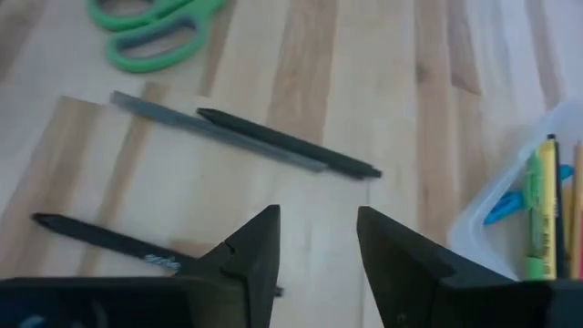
1. To make the black pen seen at x=110, y=239's bounding box enclose the grey pen seen at x=219, y=133 as well, do you extend it on the left or right side? Format: JSON
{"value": "right"}
2. If a robot asked for the leftmost of the grey pen seen at x=219, y=133 and the black pen seen at x=110, y=239 picked the grey pen seen at x=219, y=133, did it make a mistake? Format: JSON
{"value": "yes"}
